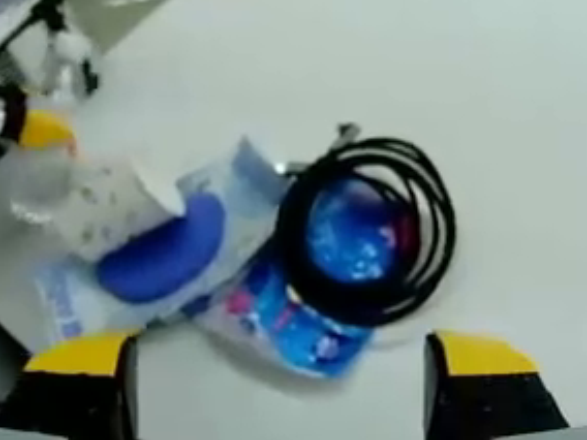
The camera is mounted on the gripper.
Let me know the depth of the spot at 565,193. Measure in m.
0.253
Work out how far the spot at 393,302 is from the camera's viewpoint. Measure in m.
0.243
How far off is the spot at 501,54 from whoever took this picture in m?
0.355
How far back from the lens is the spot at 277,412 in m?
0.226
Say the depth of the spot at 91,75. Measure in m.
0.535
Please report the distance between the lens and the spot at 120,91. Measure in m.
0.513
